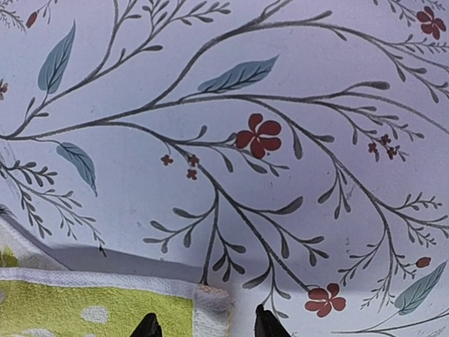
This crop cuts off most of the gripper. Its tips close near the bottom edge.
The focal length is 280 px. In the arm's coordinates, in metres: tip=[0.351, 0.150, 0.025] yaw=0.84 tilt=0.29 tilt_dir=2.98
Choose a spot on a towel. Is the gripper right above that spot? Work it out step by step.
Towel: pixel (61, 321)
Where the gripper would land: (211, 310)
Offset right in the image ≈ -0.073 m
Offset up in the image ≈ -0.017 m
Image right, in the arm's axes = (cos(yaw), sin(yaw)) = (cos(0.84), sin(0.84)) = (0.667, 0.745)
Image up, in the arm's axes = (-sin(yaw), cos(yaw)) = (-0.745, 0.667)
Move = offset right · image right + offset up · image up = -0.073 · (0.667, 0.745) + (-0.017) · (-0.745, 0.667) = (-0.036, -0.066) m
Goal = tip + move = (0.351, 0.150) + (-0.036, -0.066) = (0.315, 0.084) m
Distance to move = √((-0.036)² + (-0.066)²) = 0.075 m
Lined up (within 0.02 m)? 0.075 ≥ 0.02, so no
